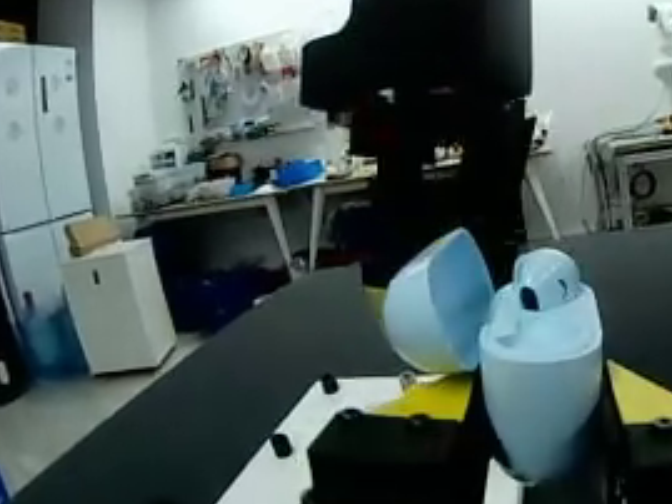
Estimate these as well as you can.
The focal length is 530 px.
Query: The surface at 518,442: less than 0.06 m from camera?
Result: Nope
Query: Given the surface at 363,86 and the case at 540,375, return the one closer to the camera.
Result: The case at 540,375
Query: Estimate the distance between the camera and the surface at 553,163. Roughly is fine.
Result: 2.8 m
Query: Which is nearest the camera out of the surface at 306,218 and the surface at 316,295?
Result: The surface at 316,295
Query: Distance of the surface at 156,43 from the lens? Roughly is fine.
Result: 3.8 m
